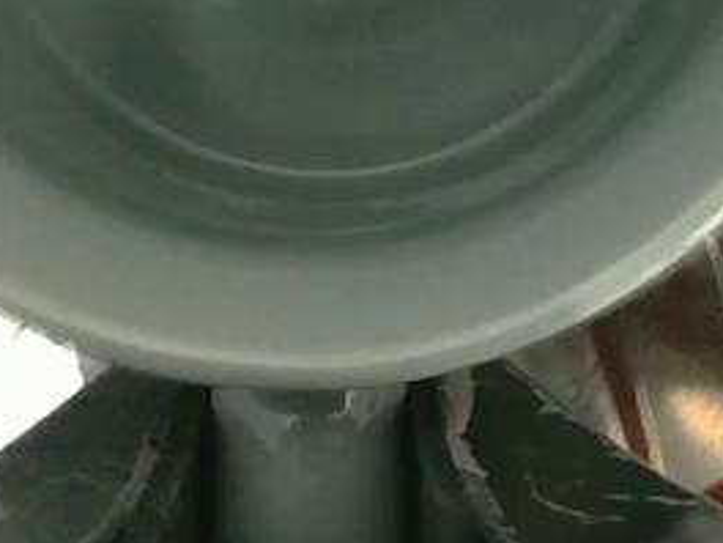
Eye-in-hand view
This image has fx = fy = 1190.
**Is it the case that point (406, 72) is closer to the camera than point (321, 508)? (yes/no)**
No

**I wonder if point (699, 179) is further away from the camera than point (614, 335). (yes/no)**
No

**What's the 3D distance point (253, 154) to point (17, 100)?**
0.030m

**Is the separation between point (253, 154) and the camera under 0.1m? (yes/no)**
No

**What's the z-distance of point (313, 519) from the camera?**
0.086m

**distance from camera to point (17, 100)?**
0.113m

